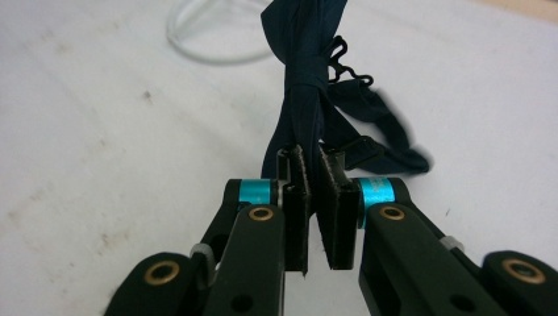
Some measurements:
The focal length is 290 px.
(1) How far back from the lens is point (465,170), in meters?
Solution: 0.169 meters
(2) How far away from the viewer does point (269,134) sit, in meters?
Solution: 0.197 meters
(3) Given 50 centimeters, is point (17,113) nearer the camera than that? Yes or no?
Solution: yes
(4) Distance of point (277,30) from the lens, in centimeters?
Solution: 12.6 centimeters
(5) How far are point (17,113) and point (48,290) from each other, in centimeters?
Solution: 16.0 centimeters
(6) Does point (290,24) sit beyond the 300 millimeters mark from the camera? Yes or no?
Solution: no
